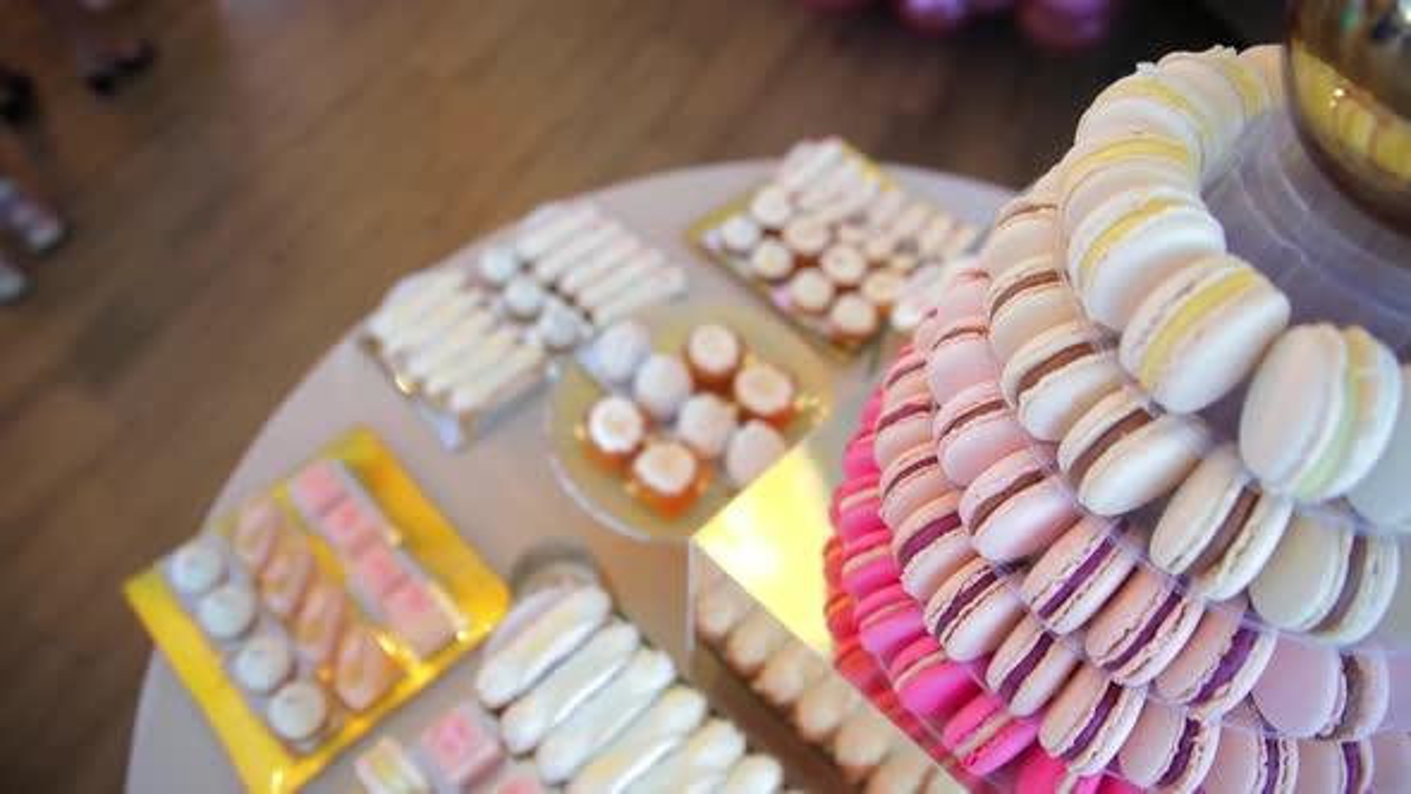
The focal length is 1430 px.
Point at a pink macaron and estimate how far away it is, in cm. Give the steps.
Pixel: (1077, 575)
Opposite edges: (1039, 618), (1120, 527)
Size in pixels = sqrt((1120 - 1039)**2 + (618 - 527)**2) = 122 px
Actual size ~ 4.2 cm
Distance = focal length * actual size / size in pixels = 1430 * 4.2 / 122 = 49.2 cm
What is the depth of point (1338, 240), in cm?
48.0
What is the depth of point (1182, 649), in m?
0.49
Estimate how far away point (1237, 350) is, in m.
0.44
